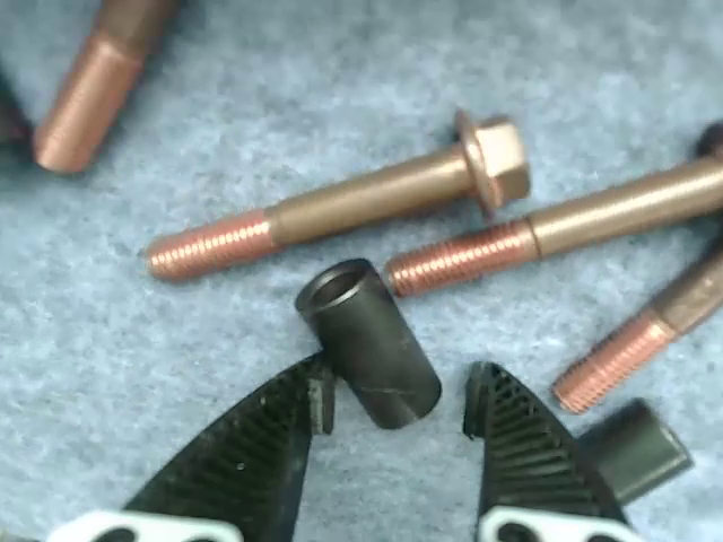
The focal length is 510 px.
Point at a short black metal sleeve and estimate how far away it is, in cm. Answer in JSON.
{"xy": [347, 305], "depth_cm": 9.5}
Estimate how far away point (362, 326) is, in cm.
9.8
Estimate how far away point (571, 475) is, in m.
0.086
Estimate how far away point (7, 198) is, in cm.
10.1
